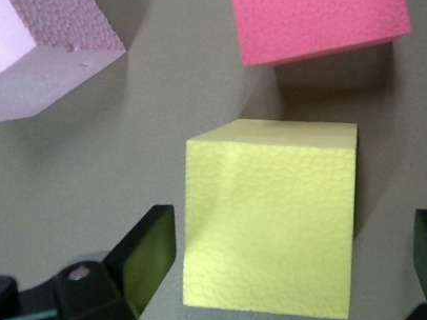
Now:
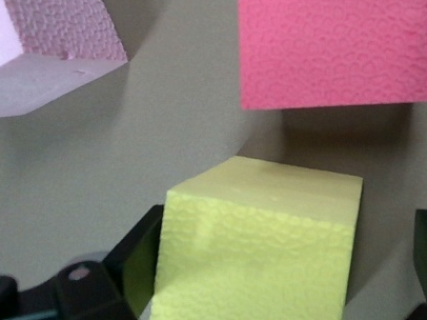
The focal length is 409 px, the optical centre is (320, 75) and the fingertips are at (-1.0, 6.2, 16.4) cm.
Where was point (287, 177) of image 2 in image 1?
[290, 127]
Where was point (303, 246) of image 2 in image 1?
[312, 172]
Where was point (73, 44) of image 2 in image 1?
[76, 37]
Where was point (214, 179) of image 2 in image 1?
[224, 132]
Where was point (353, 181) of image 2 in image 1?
[349, 126]
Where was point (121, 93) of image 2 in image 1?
[124, 82]
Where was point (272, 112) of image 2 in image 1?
[268, 73]
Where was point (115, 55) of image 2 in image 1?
[114, 45]
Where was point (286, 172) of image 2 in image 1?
[288, 125]
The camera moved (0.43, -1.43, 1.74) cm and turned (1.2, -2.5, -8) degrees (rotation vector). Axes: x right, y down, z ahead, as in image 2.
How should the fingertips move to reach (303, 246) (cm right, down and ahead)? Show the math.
Same point in image 1: (312, 172)
Lens distortion: small
With the camera's turn undone = (312, 172) rotated by (-1.2, 2.5, 8) degrees = (316, 180)
Disparity in y = 180 - 246 = -66 px
Pixels from centre = 180 - 75 = 105 px
Depth = (focal length * move down - pixels from centre * move ahead) / disparity = (409 * (-1.43) - 105 * 1.74) / (-66) = (-584.87 - 182.7) / (-66) = -767.57 / (-66) = 11.6 cm
Right of the camera = (x - centre x) * depth / focal length = (303 - 320) * 11.6 / 409 = -0.5 cm
Down from the camera = (y - centre y) * depth / focal length = (246 - 75) * 11.6 / 409 = 4.8 cm
From the fingertips = (right, down, depth) - fingertips = (-0.5, 4.8, 11.6) - (-1.0, 6.2, 16.4) = (0.5, -1.4, -4.8) cm
Between the fingers? maybe
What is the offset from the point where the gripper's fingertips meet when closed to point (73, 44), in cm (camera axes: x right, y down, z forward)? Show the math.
Same point in image 1: (76, 37)
Lens distortion: small
With the camera's turn undone = (76, 37) rotated by (-1.2, 2.5, 8) degrees = (107, 15)
Disparity in x = 107 - 73 = 34 px
Pixels from centre = 107 - 320 = -213 px
Depth = (focal length * move right - pixels from centre * move ahead) / disparity = (409 * 0.43 - (-213) * 1.74) / 34 = (175.87 - (-370.62)) / 34 = 546.49 / 34 = 16.1 cm
Right of the camera: about -9.9 cm
Down from the camera: about -1.2 cm
From the fingertips = (right, down, depth) - fingertips = (-9.9, -1.2, 16.1) - (-1.0, 6.2, 16.4) = (-8.9, -7.4, -0.3) cm
Between the fingers? no
